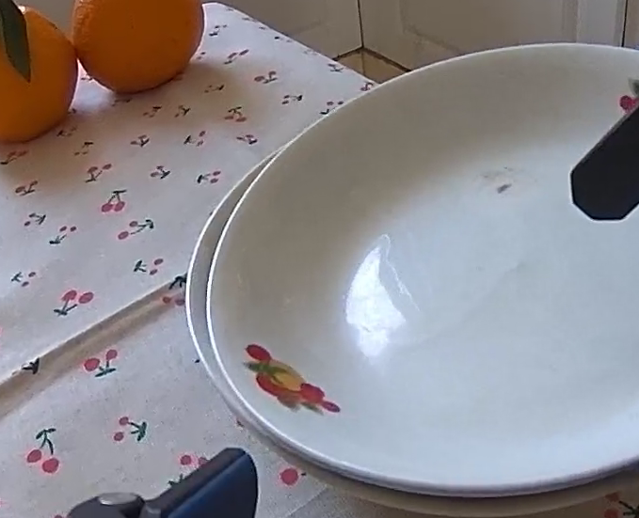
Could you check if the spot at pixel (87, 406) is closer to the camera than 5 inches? no
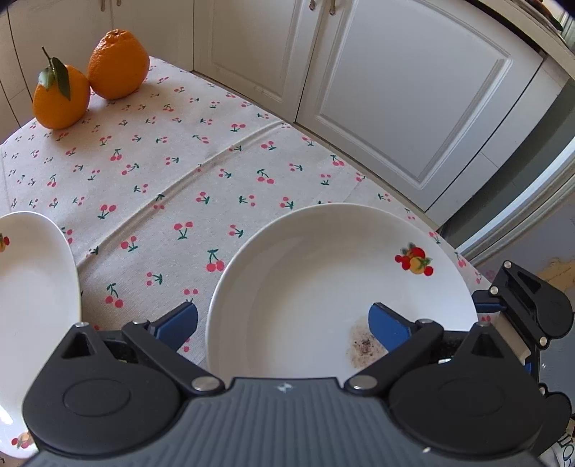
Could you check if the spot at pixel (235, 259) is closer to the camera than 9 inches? yes
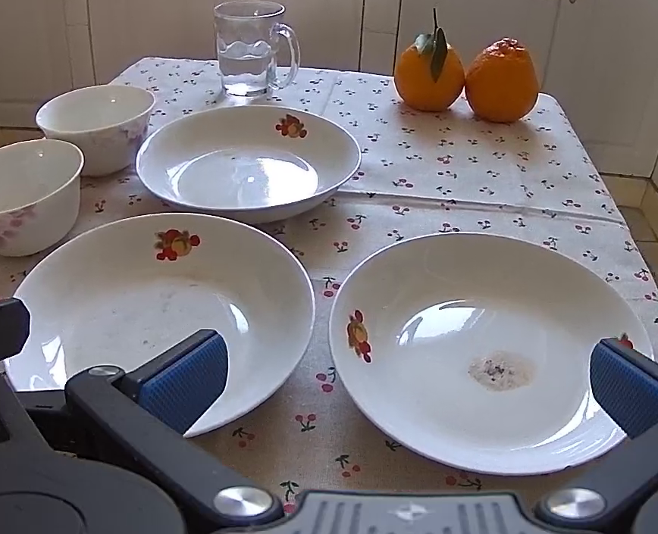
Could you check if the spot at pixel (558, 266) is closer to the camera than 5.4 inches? no
